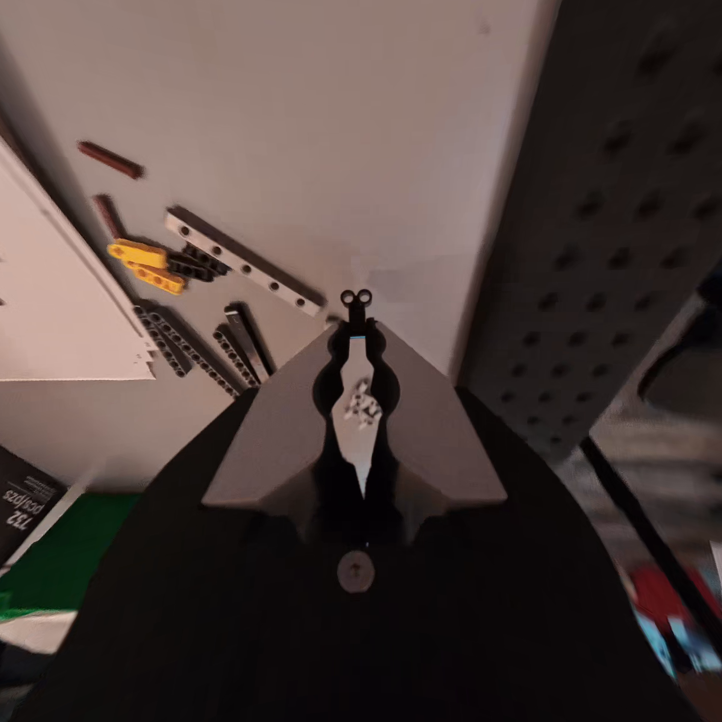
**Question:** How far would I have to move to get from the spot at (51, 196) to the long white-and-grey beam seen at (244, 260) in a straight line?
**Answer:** Approximately 9.4 cm

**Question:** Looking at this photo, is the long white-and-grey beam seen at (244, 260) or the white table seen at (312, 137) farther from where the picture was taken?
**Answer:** The long white-and-grey beam

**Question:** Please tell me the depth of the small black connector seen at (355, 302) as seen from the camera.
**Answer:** Approximately 14.7 cm

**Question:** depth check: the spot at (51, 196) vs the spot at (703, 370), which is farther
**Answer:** The spot at (703, 370)

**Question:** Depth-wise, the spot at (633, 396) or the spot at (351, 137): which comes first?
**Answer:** The spot at (351, 137)

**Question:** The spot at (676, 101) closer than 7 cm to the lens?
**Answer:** No

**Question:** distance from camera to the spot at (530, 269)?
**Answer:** Approximately 13.9 cm

